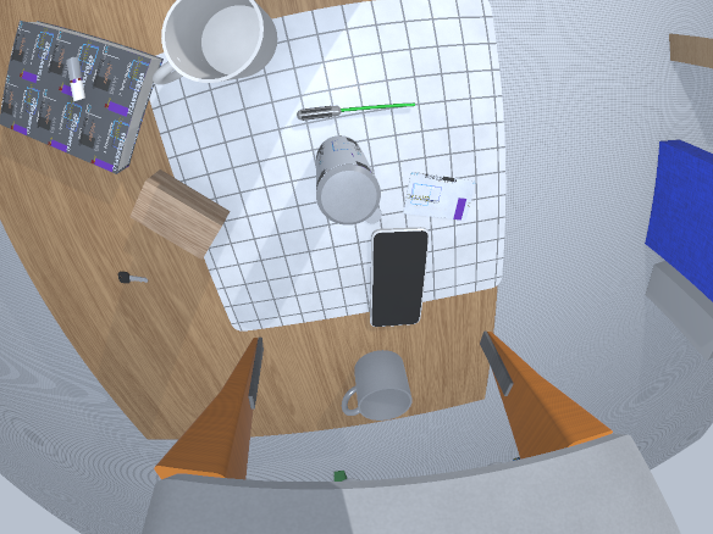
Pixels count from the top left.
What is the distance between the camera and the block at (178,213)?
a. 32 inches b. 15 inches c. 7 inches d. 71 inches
b
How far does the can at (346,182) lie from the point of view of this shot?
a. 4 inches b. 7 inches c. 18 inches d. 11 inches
d
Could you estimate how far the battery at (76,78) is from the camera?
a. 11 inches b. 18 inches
a
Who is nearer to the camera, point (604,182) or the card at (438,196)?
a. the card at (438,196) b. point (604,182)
a
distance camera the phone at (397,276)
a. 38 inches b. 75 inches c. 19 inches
c
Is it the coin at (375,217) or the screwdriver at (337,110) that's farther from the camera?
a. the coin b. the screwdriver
a
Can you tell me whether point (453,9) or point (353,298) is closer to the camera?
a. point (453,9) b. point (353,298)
a
